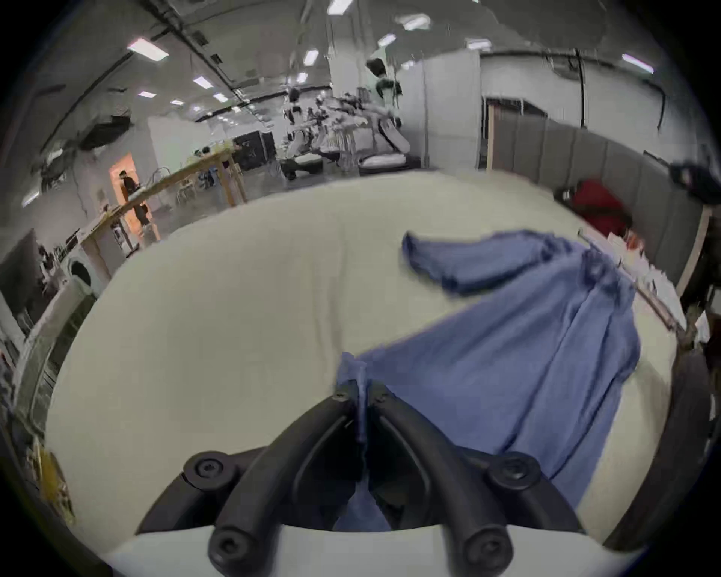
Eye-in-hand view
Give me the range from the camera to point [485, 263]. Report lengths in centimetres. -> around 27.3 cm
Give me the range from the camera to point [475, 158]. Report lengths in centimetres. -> around 209.2 cm
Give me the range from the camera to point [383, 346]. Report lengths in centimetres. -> around 20.7 cm
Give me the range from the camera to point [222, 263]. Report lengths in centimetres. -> around 38.3 cm
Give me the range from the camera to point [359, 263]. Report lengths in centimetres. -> around 32.4 cm
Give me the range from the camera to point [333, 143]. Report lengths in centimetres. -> around 396.2 cm
